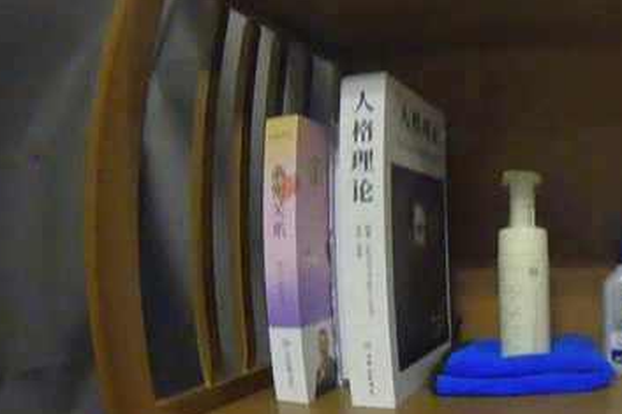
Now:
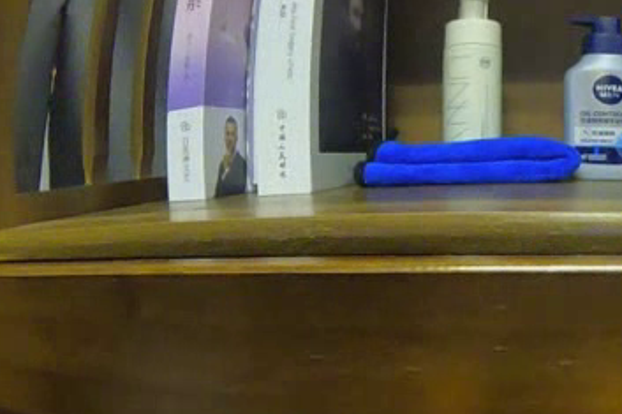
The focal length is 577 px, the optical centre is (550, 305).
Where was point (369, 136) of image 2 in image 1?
[437, 334]
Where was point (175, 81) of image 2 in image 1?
[272, 294]
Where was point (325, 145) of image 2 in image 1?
[403, 361]
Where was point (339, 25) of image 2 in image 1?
[406, 247]
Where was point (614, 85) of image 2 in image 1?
out of view
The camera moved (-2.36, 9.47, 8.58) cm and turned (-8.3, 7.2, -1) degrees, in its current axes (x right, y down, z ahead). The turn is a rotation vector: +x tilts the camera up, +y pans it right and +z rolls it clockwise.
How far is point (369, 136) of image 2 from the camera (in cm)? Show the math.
Match in image 1: (437, 334)
Lens distortion: too large to triangulate
Depth by eye ≈ 40.2 cm
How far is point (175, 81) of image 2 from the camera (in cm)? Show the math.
Match in image 1: (272, 294)
Lens distortion: too large to triangulate
Depth by eye ≈ 27.4 cm
